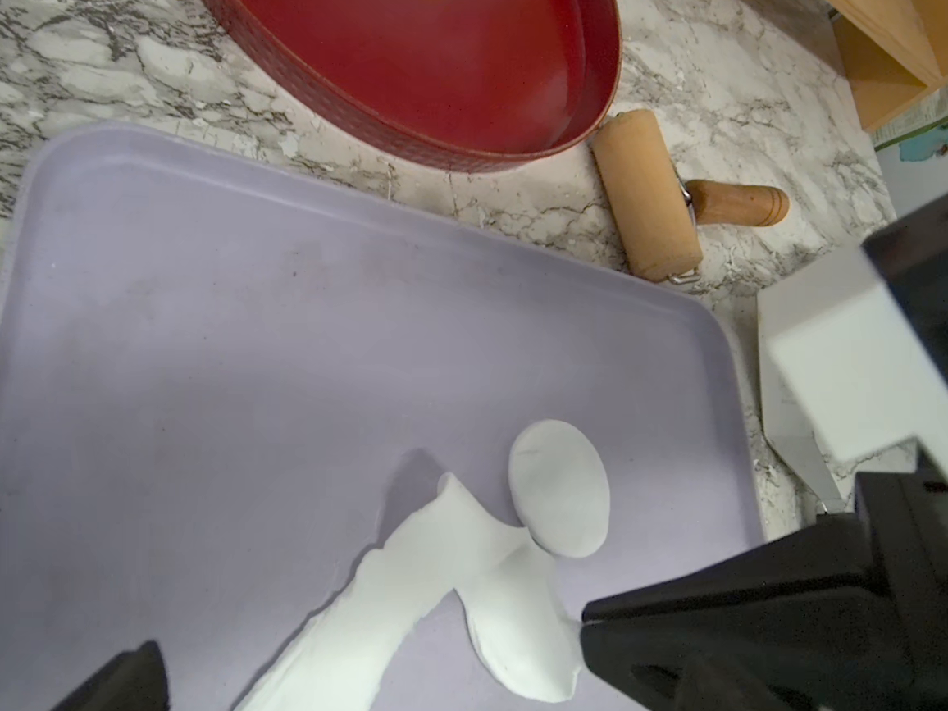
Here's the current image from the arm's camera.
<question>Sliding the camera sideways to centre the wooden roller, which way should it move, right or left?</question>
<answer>right</answer>
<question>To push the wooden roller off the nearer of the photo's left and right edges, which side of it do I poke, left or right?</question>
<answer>left</answer>
